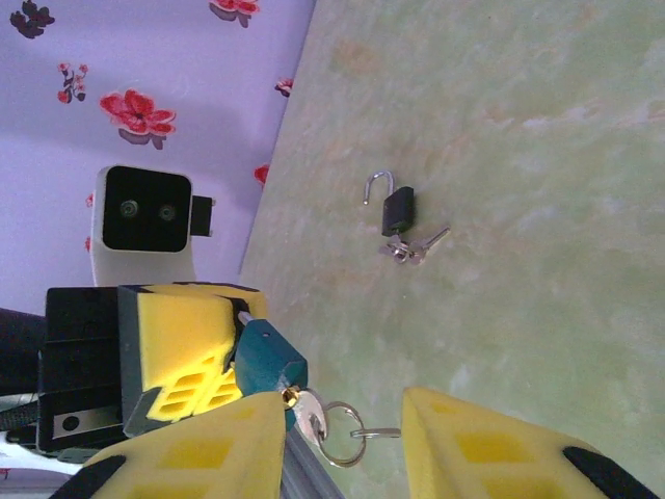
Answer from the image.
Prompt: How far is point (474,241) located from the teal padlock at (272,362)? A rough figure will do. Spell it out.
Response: sixteen centimetres

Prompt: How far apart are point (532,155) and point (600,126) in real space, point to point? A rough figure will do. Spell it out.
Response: three centimetres

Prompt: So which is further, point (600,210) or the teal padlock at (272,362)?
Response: point (600,210)

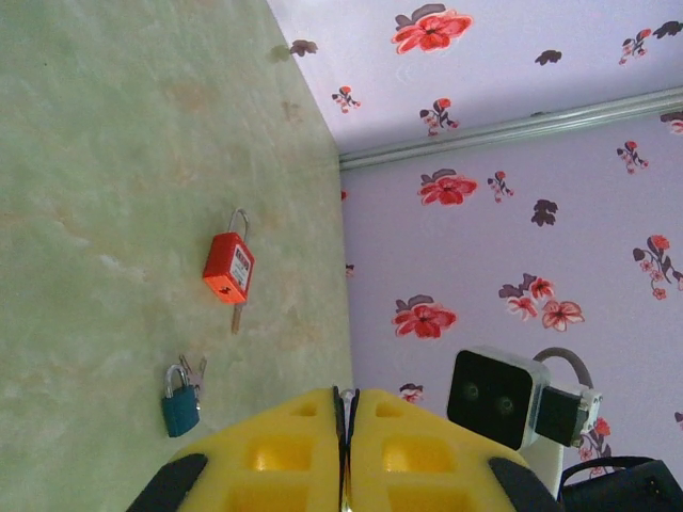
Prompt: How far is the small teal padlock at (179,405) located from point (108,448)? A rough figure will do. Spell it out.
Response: five centimetres

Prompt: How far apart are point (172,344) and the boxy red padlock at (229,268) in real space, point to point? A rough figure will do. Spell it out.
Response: seven centimetres

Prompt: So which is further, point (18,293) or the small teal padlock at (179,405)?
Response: the small teal padlock at (179,405)

